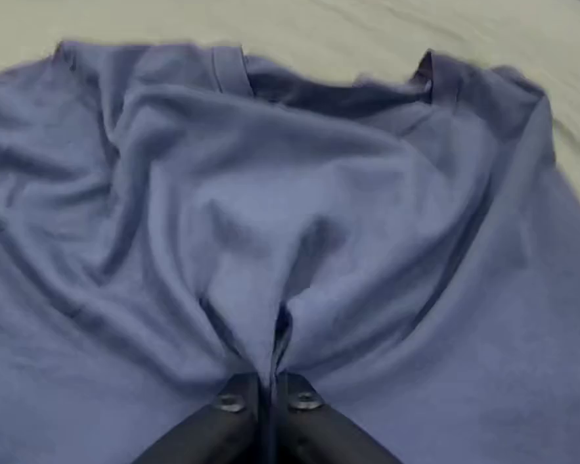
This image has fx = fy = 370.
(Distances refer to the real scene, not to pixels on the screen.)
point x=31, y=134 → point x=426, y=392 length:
10.3in
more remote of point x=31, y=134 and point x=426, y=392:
Point x=31, y=134
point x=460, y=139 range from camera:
8.1in
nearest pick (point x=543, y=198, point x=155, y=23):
Point x=543, y=198
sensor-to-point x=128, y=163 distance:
7.0in
